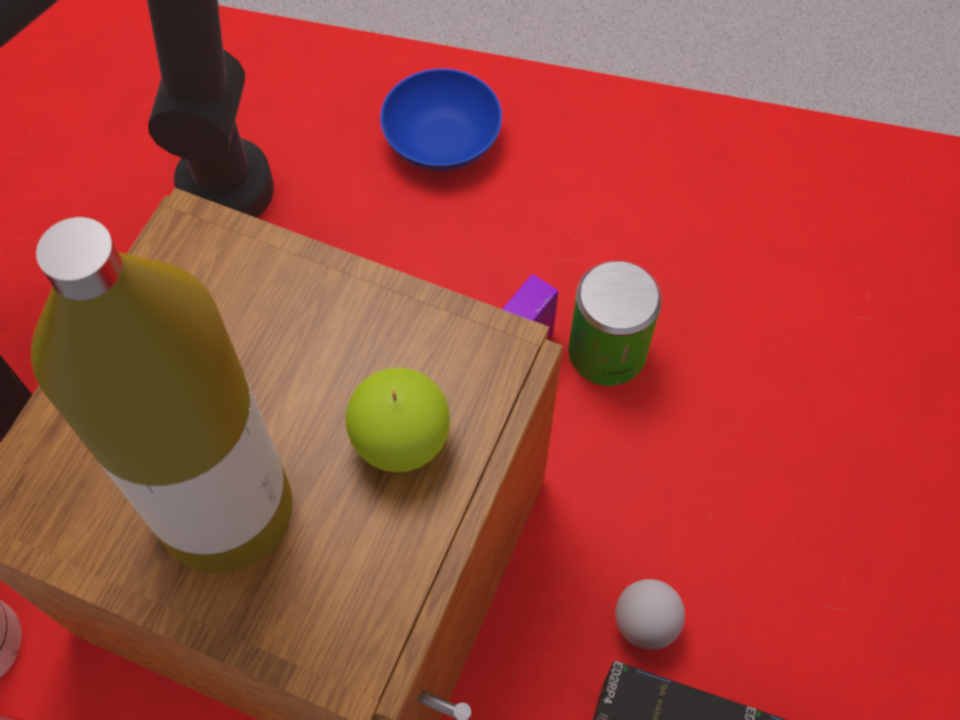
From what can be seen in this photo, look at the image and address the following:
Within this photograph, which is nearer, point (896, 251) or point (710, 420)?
point (710, 420)

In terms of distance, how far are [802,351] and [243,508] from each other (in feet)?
2.052

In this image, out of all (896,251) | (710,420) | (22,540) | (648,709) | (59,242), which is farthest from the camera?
(896,251)

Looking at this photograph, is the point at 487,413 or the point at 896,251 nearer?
the point at 487,413

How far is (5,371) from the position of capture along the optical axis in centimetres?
98.4

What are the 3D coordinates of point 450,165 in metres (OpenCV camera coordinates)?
(-0.029, -0.192, 1.139)

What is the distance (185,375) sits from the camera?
20.48 inches

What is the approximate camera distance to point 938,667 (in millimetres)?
957

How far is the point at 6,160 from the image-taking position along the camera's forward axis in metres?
1.189

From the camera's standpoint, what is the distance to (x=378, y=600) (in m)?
0.718

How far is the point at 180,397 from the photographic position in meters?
0.522

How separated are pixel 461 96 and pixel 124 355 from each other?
0.771 metres

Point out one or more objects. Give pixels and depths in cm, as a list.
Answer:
- bottle (159, 398): 51.6 cm
- can (613, 322): 97.9 cm

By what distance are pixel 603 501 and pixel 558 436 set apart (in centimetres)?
7.3

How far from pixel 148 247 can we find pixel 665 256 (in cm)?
52.1

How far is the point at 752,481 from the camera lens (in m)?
1.031

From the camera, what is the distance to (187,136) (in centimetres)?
102.8

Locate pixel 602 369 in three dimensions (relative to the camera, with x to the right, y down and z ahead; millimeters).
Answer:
(111, 9, 1040)
